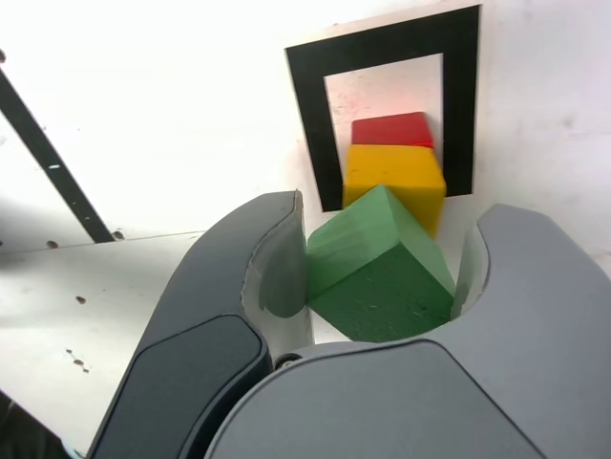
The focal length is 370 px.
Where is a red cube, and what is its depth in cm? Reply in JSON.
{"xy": [408, 128], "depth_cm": 19.5}
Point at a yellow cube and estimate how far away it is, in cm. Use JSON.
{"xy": [408, 169], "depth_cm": 15.7}
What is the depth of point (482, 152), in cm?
21.8
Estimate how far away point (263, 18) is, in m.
0.189
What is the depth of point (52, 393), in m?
0.471
